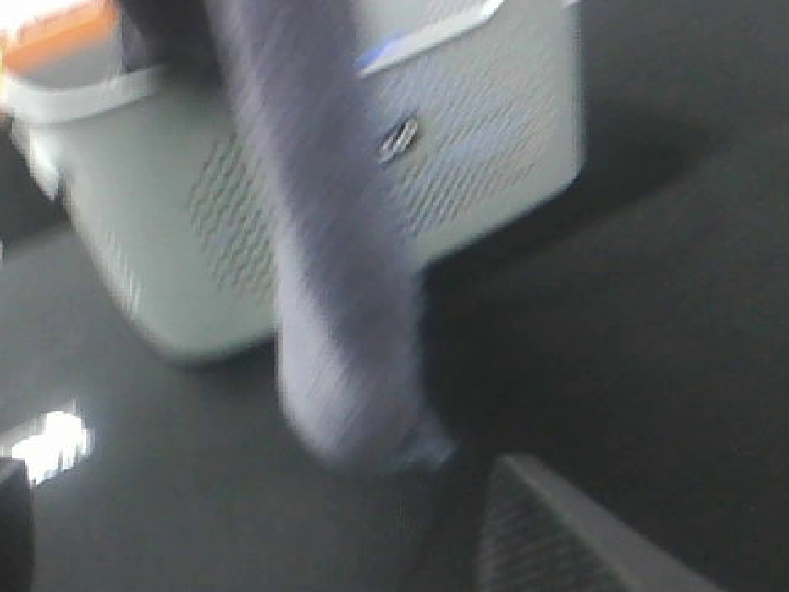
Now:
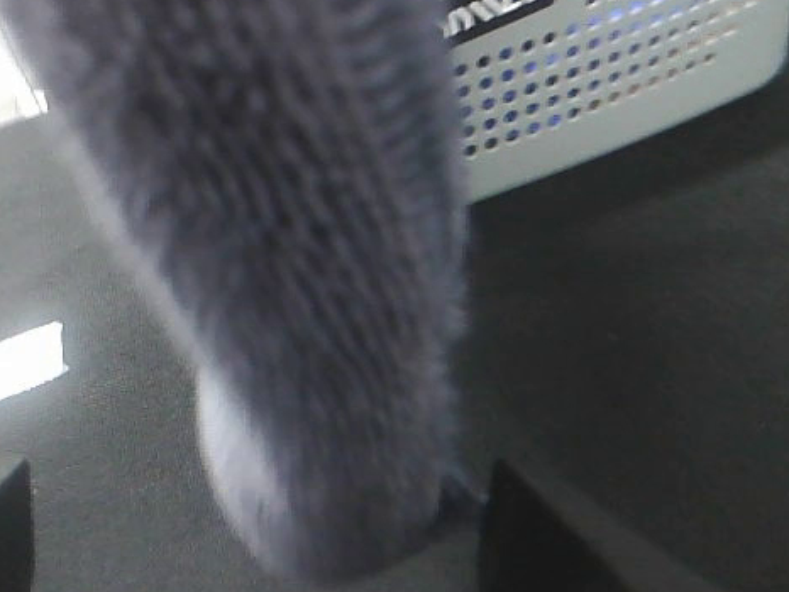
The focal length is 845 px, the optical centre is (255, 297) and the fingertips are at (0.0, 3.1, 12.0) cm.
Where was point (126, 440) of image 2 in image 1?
[153, 477]
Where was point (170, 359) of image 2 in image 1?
[174, 420]
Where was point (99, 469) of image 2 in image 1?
[135, 497]
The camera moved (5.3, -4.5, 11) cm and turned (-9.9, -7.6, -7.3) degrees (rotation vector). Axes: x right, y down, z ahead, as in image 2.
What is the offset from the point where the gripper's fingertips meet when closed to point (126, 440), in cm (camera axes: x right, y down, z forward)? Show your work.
In image 1: (153, 477)
Lens distortion: small
Without the rotation = (153, 477) rotated by (9.9, 7.6, 7.3) degrees = (254, 321)
Disparity in x = 254 - 126 = 128 px
Pixels from centre = 254 - 255 = -1 px
Depth = (focal length × move right - pixels from centre × move ahead) / disparity = (845 × 5.3 - (-1) × 11) / 128 = (4478.5 - (-11)) / 128 = 4489.5 / 128 = 35.1 cm
Right of the camera = (x - centre x) × depth / focal length = (126 - 255) × 35.1 / 845 = -5.4 cm
Down from the camera = (y - centre y) × depth / focal length = (440 - 297) × 35.1 / 845 = 5.9 cm
From the fingertips = (right, down, depth) - fingertips = (-5.4, 5.9, 35.1) - (0.0, 3.1, 12.0) = (-5.4, 2.8, 23.1) cm
Between the fingers? no
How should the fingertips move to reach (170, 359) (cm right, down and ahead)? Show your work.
In image 1: (174, 420)
Lens distortion: small
Without the rotation = (174, 420) rotated by (9.9, 7.6, 7.3) degrees = (281, 269)
Disparity in x = 281 - 170 = 111 px
Pixels from centre = 281 - 255 = 26 px
Depth = (focal length × move right - pixels from centre × move ahead) / disparity = (845 × 5.3 - 26 × 11) / 111 = (4478.5 - 286) / 111 = 4192.5 / 111 = 37.8 cm
Right of the camera = (x - centre x) × depth / focal length = (170 - 255) × 37.8 / 845 = -3.8 cm
Down from the camera = (y - centre y) × depth / focal length = (359 - 297) × 37.8 / 845 = 2.8 cm
From the fingertips = (right, down, depth) - fingertips = (-3.8, 2.8, 37.8) - (0.0, 3.1, 12.0) = (-3.8, -0.3, 25.8) cm
Between the fingers? no
